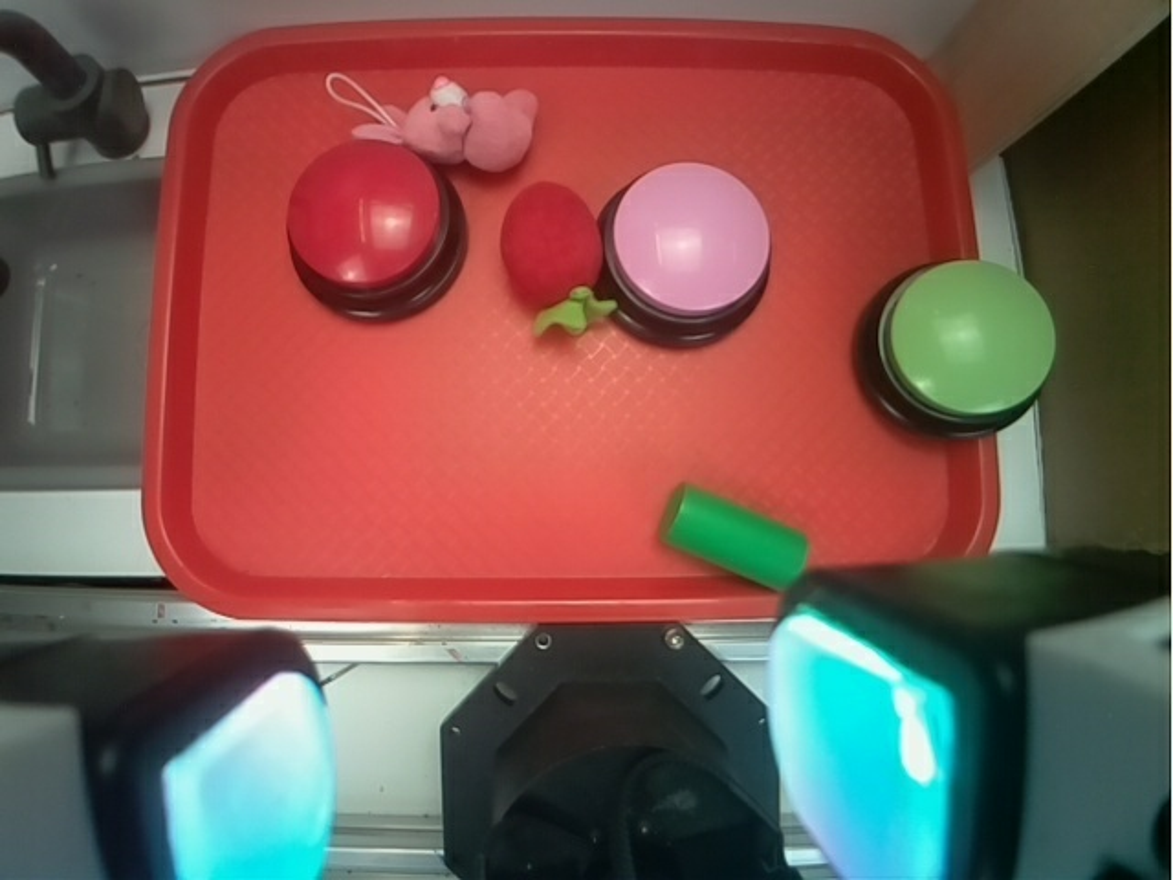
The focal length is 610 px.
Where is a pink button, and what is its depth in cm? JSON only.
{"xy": [690, 248], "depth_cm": 27.4}
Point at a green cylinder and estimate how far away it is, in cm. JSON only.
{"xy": [735, 536], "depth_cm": 27.0}
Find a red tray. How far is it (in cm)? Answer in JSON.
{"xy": [459, 532], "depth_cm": 29.6}
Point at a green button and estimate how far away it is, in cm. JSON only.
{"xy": [966, 343], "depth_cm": 26.0}
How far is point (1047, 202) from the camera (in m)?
0.30
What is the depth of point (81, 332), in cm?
30.3
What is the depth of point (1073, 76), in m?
0.23
